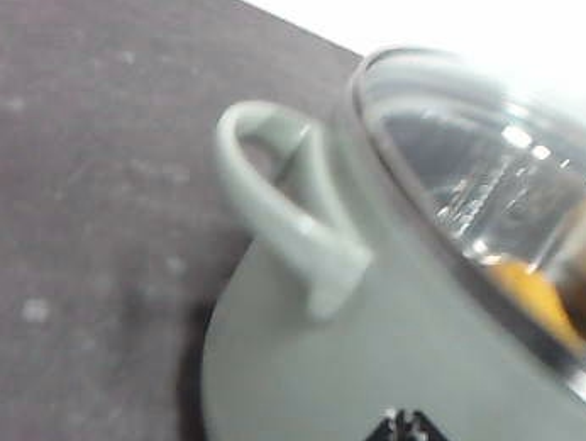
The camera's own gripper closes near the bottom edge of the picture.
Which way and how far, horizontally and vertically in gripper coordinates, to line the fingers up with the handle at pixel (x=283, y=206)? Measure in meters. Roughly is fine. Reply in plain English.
To center the handle at pixel (x=283, y=206) on the tool axis, the gripper moves 0.03 m left and 0.02 m up.
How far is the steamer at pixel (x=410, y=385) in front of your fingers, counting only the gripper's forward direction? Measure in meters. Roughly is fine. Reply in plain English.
The steamer at pixel (x=410, y=385) lies ahead of the gripper tips, along the gripper axis, by 0.06 m.
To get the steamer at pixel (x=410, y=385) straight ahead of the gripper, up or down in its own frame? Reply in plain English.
In the gripper frame, the vertical direction toward the steamer at pixel (x=410, y=385) is down.
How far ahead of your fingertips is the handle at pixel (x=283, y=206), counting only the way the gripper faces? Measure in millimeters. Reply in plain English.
Only counting the approach direction, the handle at pixel (x=283, y=206) is forward of the fingertip plane by 78 mm.
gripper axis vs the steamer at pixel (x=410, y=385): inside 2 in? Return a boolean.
true
